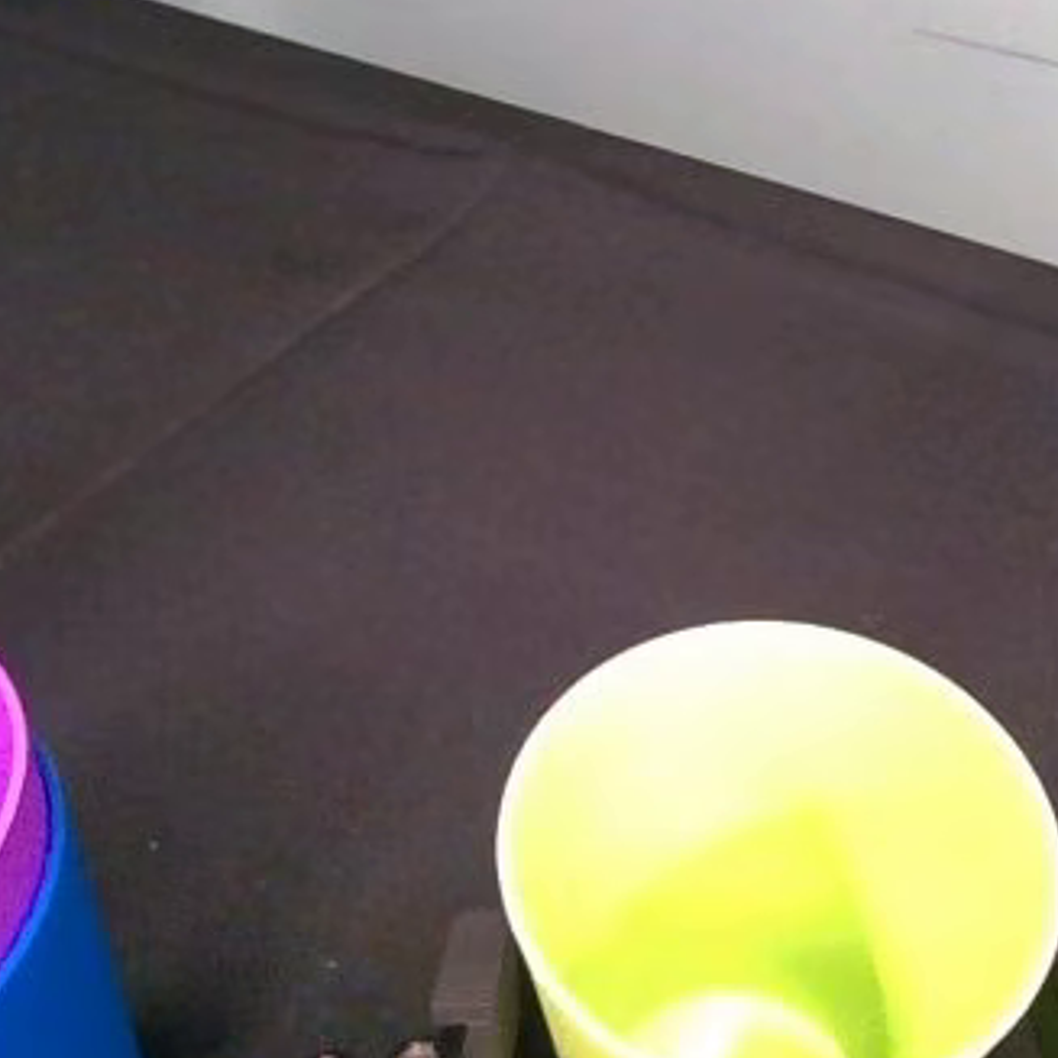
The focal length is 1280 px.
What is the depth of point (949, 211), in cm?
69.3
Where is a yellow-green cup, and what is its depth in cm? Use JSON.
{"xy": [784, 875], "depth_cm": 18.6}
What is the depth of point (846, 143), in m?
0.702
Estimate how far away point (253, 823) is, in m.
0.239
